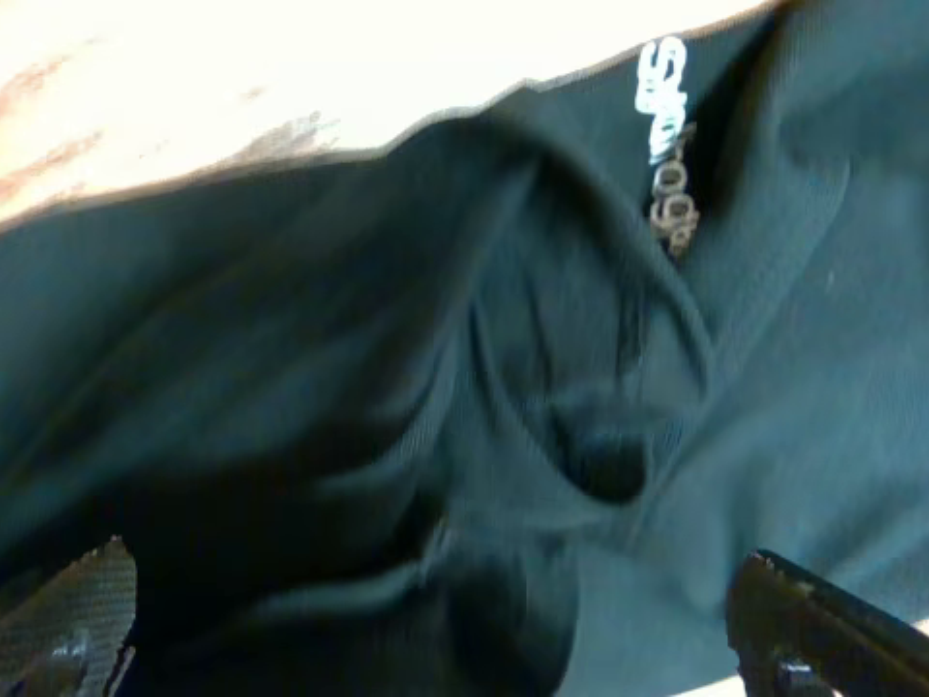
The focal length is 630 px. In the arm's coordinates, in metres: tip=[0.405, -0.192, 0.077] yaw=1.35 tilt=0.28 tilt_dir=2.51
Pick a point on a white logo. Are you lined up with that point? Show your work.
White logo: at (662, 55)
Going straight down, the gripper lands at: (404, 442)
Offset right in the picture: about 0.068 m
Offset up in the picture: about 0.095 m
Picture right, in the arm's axes = (cos(yaw), sin(yaw)) = (cos(1.35), sin(1.35)) = (0.219, 0.976)
Picture up, in the arm's axes = (-sin(yaw), cos(yaw)) = (-0.976, 0.219)
Move = offset right * picture right + offset up * picture up = 0.068 * (0.219, 0.976) + 0.095 * (-0.976, 0.219) = (-0.078, 0.087) m
New position = tip + move = (0.405, -0.192) + (-0.078, 0.087) = (0.327, -0.105) m
Distance to move = sqrt((-0.078)^2 + 0.087^2) = 0.117 m
Lined up (within 0.02 m)? 0.117 >= 0.02, so no
